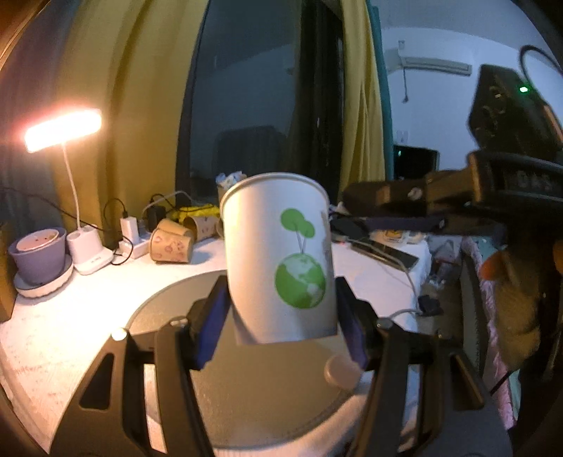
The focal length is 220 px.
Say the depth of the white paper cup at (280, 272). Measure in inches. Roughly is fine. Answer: Roughly 4 inches from the viewpoint.
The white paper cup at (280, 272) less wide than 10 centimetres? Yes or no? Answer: yes
